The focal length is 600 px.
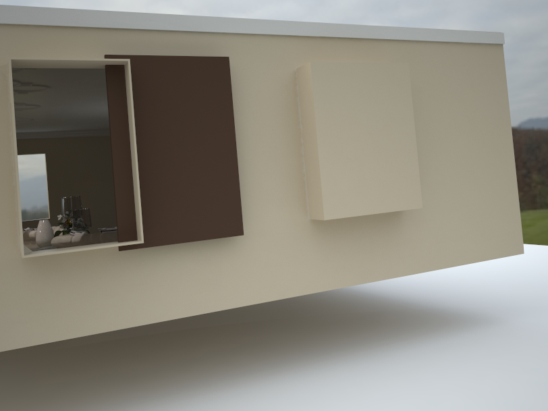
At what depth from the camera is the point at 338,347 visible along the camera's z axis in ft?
20.2

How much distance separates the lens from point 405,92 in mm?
5441

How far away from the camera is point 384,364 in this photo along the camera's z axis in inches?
216

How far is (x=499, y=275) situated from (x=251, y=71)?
589 centimetres

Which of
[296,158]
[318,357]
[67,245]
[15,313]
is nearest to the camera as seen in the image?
[15,313]

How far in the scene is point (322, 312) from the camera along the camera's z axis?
25.7ft

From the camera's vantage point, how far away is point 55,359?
22.2 ft

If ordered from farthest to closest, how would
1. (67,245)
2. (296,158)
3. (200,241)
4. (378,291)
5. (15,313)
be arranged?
(378,291) > (67,245) > (296,158) > (200,241) > (15,313)

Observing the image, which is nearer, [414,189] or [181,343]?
[414,189]

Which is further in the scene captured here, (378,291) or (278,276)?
(378,291)

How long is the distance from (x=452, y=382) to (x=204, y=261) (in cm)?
221

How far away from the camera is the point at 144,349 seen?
6.80 meters

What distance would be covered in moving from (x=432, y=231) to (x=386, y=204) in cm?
84

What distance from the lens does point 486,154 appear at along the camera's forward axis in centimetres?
624

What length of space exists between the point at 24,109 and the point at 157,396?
18.2 feet

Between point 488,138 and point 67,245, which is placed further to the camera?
point 67,245

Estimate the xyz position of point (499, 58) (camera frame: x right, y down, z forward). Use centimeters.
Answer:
(245, -160, 633)

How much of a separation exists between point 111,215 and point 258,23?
866 cm

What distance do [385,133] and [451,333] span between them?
2338mm

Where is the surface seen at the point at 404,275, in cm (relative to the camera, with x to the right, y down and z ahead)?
(125, 66, 577)

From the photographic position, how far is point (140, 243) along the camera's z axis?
4571 millimetres

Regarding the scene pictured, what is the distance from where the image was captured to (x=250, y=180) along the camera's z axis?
5090mm

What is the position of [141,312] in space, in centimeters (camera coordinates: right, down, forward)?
(-102, 81, 470)
